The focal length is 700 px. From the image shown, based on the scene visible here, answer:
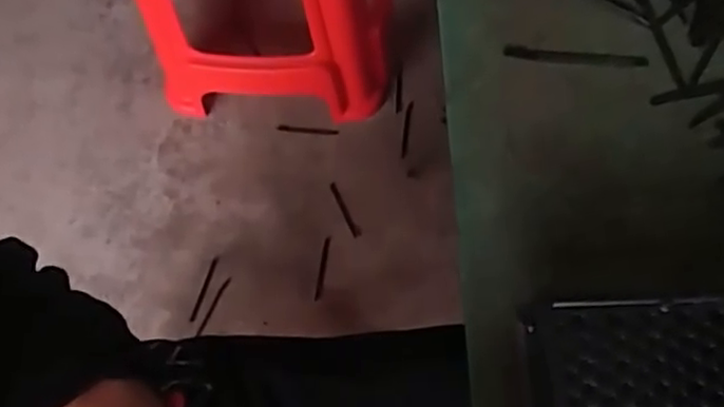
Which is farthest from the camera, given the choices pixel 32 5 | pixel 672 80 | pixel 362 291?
pixel 32 5

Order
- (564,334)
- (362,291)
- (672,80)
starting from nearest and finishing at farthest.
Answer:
(564,334) < (672,80) < (362,291)

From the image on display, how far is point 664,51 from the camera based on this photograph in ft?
1.722

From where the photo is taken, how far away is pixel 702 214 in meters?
0.469

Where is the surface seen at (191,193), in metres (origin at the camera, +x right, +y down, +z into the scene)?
(-0.282, -0.017, 1.156)

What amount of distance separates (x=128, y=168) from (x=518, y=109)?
85.9 centimetres

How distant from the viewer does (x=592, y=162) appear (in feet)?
1.592

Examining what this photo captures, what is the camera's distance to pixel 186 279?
109.5cm

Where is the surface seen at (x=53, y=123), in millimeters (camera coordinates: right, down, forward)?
(-555, -143, 1255)

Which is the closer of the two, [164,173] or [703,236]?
[703,236]

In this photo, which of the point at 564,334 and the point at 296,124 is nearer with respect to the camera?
the point at 564,334

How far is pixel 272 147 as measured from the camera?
1186 mm

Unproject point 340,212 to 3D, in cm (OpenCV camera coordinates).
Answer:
(-3.5, 1.4, 111.5)

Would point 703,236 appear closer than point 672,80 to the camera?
Yes

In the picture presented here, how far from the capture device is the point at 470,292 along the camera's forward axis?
0.448m

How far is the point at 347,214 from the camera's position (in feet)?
3.682

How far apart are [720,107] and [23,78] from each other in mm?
1194

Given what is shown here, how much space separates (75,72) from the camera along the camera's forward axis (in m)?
1.272

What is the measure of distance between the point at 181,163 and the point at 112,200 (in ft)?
0.415

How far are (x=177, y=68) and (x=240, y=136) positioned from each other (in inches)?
6.15

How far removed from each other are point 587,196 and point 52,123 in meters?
1.065

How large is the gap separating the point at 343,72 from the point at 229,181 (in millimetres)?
261

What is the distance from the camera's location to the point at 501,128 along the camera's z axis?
0.502m
